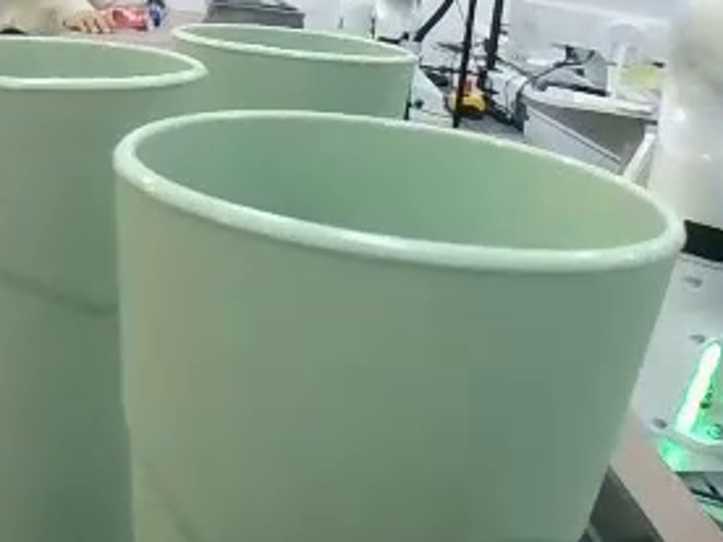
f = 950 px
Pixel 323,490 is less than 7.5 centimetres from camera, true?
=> No
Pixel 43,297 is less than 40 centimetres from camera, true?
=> Yes
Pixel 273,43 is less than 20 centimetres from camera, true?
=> No
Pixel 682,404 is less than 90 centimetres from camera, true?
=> Yes
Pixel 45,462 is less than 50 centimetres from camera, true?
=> Yes
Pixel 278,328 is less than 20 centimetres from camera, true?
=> Yes
